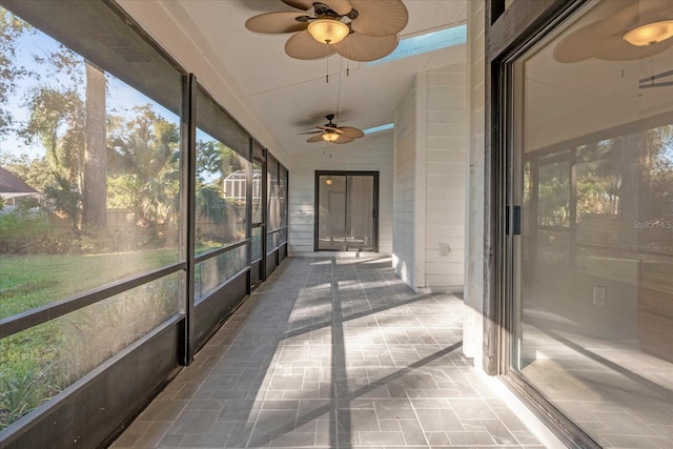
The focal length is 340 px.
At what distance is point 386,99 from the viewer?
6.14 m

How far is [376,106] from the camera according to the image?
6.46m

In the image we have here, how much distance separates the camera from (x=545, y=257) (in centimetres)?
215

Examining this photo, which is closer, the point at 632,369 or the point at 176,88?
the point at 632,369

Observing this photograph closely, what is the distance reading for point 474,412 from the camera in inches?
81.4

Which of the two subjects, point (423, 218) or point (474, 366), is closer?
point (474, 366)

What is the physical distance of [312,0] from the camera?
2.17 meters

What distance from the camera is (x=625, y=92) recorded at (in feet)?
5.49

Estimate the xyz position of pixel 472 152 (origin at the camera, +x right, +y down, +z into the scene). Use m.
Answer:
(1.10, -0.58, 2.76)

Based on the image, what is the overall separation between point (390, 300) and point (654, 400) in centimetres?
326

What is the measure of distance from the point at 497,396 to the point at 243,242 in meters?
3.47

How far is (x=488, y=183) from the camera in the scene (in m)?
2.43

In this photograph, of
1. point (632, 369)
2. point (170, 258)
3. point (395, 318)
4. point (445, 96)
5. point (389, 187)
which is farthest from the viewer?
point (389, 187)

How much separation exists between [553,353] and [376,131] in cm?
724

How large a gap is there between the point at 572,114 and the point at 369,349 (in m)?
2.29

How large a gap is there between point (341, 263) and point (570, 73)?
655cm

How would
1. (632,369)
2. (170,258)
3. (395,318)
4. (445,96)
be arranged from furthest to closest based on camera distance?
(445,96)
(395,318)
(170,258)
(632,369)

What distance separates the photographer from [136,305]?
214cm

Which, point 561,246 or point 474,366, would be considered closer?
point 561,246

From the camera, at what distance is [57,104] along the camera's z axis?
149 centimetres

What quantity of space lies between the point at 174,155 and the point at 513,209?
2500 millimetres

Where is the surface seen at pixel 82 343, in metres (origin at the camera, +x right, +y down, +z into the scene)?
(-1.24, 0.58, 1.67)

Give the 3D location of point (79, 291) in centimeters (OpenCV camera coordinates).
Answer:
(-123, 32, 163)
